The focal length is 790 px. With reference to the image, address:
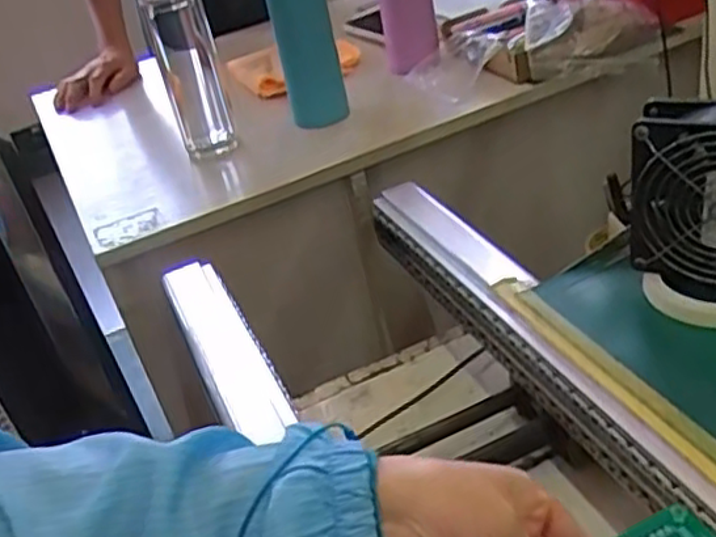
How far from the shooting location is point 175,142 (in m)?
1.02

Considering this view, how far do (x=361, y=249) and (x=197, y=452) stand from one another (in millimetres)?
496

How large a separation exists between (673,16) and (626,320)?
625 millimetres

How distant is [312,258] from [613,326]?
356 millimetres

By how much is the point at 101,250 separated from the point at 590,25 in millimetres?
636

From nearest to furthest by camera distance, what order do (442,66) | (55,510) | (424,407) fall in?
(55,510)
(424,407)
(442,66)

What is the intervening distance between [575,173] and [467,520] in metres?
0.68

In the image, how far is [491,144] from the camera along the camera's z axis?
0.94 metres

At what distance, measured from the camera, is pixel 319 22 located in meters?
0.91

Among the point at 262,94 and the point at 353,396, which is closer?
the point at 353,396

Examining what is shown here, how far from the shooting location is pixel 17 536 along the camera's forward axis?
36.4 centimetres

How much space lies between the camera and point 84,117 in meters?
1.15

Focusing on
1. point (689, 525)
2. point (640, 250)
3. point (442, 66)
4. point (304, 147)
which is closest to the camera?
point (689, 525)

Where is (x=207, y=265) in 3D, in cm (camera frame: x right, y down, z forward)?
(-14.0, -0.3, 73.8)

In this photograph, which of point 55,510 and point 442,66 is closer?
point 55,510

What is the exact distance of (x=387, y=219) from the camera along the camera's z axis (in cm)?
78.3

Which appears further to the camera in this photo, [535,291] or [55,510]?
[535,291]

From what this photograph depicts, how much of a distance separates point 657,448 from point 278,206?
0.46m

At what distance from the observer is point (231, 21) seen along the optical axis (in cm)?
134.5

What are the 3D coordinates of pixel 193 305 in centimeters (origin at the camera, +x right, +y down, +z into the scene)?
(-15.7, 3.6, 75.3)

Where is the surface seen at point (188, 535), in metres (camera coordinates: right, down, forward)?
(-0.081, 0.127, 0.376)

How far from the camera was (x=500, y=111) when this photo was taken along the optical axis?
93.7 centimetres

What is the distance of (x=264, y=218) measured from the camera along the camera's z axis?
0.82m
